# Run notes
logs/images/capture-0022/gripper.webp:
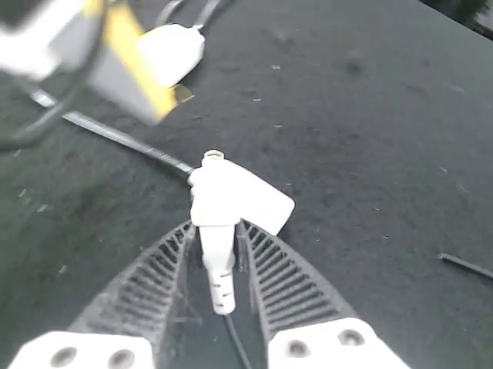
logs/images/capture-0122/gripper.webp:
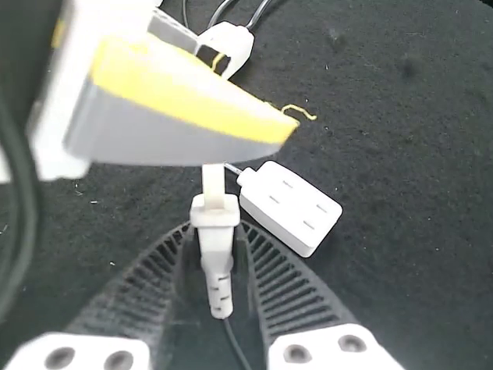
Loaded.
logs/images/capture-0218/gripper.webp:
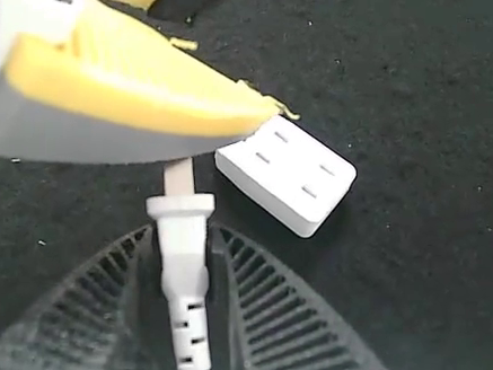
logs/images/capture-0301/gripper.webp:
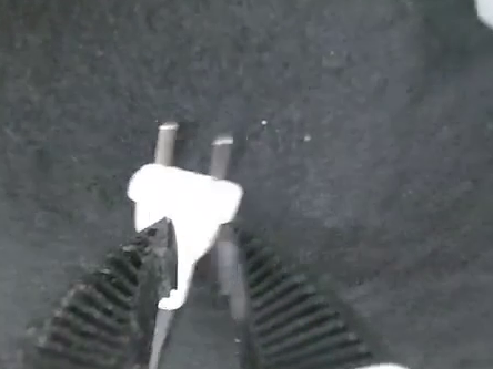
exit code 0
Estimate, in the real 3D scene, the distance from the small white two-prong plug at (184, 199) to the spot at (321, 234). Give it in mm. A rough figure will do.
Roughly 37 mm
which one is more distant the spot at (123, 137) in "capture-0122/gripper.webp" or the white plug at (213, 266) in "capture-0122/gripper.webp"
The white plug at (213, 266) in "capture-0122/gripper.webp"
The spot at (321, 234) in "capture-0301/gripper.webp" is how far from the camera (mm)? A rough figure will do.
Roughly 132 mm
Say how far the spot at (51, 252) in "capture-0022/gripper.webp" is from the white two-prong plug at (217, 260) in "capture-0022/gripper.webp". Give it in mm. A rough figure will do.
Roughly 99 mm
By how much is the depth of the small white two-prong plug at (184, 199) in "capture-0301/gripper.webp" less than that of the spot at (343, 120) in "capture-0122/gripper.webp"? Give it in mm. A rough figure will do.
115 mm
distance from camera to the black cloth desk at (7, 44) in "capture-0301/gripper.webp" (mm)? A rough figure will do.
Roughly 107 mm
